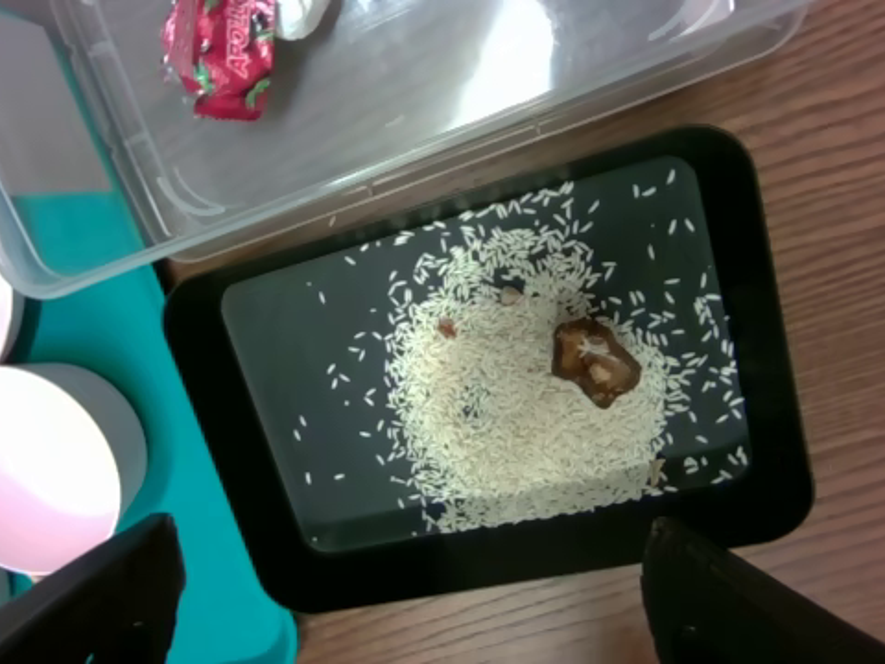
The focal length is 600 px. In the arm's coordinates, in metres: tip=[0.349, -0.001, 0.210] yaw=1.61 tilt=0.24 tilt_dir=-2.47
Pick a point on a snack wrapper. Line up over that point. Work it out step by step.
Snack wrapper: pixel (216, 52)
Spot straight below the gripper: (472, 299)
Offset right in the picture ≈ -0.105 m
Offset up in the picture ≈ 0.109 m
Picture right, in the arm's axes = (cos(yaw), sin(yaw)) = (cos(1.61), sin(1.61)) = (-0.039, 0.999)
Picture up, in the arm's axes = (-sin(yaw), cos(yaw)) = (-0.999, -0.039)
Move = offset right × picture right + offset up × picture up = -0.105 × (-0.039, 0.999) + 0.109 × (-0.999, -0.039) = (-0.105, -0.109) m
New position = tip + move = (0.349, -0.001) + (-0.105, -0.109) = (0.244, -0.110) m
Length of the move = √((-0.105)² + (-0.109)²) = 0.151 m
Lined up before moving (within 0.02 m)? 0.151 ≥ 0.02, so no
